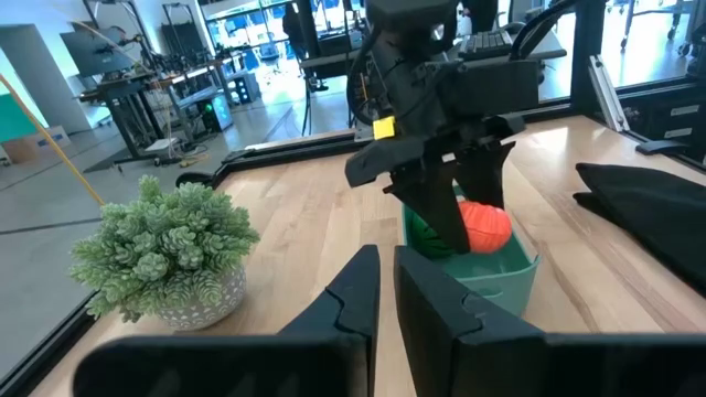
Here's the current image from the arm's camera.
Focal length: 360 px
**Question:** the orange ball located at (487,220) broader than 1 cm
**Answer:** Yes.

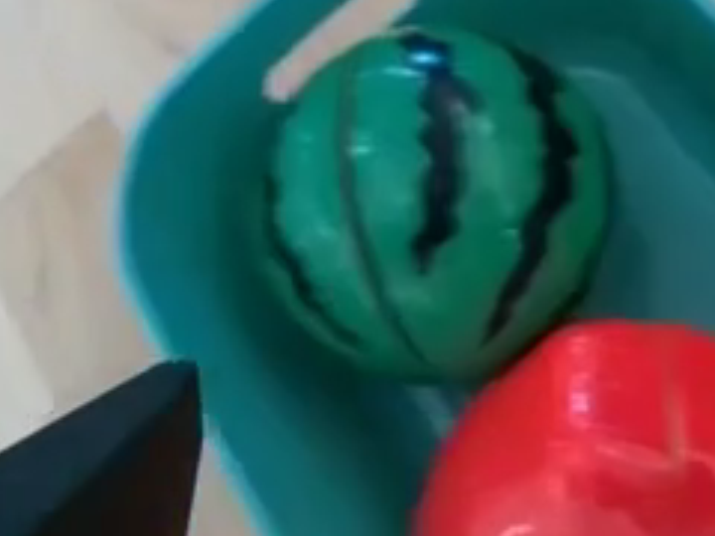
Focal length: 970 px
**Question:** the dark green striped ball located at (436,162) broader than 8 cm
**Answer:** No.

